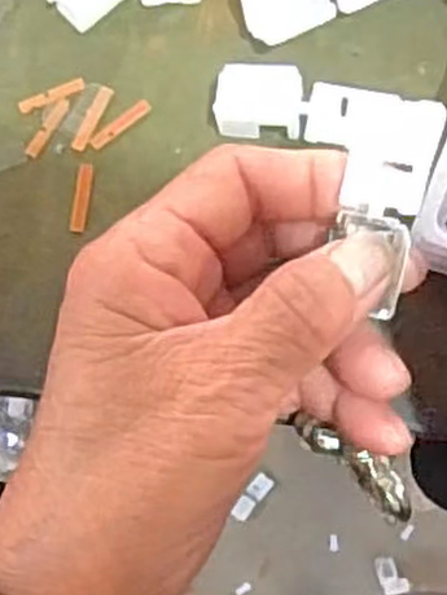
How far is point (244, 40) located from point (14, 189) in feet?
0.29

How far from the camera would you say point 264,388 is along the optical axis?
0.21m

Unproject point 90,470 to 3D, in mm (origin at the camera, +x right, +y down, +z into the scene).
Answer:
(-30, 39, 198)

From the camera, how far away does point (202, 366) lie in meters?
0.20

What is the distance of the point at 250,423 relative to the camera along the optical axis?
0.667 ft

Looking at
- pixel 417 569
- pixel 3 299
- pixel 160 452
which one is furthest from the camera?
pixel 417 569

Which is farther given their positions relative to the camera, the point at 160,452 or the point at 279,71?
the point at 279,71

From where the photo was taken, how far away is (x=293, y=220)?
0.24 metres

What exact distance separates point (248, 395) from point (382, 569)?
796mm

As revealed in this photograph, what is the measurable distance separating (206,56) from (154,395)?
0.14m

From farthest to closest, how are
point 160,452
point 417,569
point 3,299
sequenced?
point 417,569
point 3,299
point 160,452

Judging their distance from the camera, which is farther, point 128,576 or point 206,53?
point 206,53

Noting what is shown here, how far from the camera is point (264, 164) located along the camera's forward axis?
23.2 cm

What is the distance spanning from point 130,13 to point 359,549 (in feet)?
2.50

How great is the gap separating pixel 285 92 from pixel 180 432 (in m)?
0.13

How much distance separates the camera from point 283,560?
3.117 feet

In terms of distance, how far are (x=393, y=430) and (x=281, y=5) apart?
13.9cm

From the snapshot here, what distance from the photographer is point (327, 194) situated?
23.4 cm

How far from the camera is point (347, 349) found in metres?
0.23

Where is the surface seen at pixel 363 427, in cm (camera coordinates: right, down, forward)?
(3.6, 3.4, 23.4)

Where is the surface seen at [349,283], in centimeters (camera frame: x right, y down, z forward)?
(3.0, -0.3, 22.3)

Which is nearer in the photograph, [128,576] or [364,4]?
[128,576]

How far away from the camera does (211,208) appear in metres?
0.23
